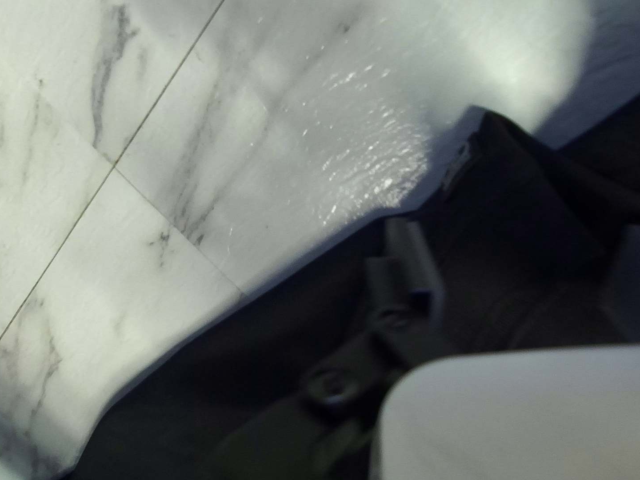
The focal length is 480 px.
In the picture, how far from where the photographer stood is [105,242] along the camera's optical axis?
0.26m

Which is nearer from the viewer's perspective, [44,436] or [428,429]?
[428,429]

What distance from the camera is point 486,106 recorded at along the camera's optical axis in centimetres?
16.8

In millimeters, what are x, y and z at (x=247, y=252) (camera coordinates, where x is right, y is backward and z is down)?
(-35, -234, 6)

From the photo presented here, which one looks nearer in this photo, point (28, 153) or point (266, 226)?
point (266, 226)

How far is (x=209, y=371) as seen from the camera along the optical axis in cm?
26.6

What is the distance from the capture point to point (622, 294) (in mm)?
147

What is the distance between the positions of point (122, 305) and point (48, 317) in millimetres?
71

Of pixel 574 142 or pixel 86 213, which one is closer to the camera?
pixel 574 142

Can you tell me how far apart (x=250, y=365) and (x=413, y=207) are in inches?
4.74

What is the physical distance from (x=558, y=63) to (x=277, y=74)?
9.8 centimetres

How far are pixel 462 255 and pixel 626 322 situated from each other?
0.06 meters

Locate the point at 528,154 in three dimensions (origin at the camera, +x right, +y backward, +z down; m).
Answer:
(0.069, -0.161, -0.028)

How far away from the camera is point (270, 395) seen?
250mm

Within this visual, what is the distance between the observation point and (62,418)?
0.38 metres

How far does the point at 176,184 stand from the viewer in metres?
0.23

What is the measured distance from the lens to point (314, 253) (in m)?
0.22

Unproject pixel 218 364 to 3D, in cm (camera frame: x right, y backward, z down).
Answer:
(-5.6, -26.1, 6.8)

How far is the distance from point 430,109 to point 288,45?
0.06 m

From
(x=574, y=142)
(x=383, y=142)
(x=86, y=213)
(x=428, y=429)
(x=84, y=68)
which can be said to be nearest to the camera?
(x=428, y=429)

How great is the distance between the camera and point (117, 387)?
0.33 m

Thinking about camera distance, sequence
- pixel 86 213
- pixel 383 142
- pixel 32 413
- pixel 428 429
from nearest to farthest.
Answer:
1. pixel 428 429
2. pixel 383 142
3. pixel 86 213
4. pixel 32 413

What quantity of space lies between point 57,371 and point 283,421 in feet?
1.04
